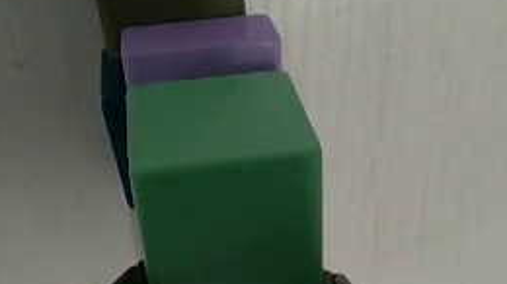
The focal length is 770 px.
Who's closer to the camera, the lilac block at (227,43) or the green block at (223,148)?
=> green block
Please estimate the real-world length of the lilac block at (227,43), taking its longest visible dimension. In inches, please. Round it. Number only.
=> 1
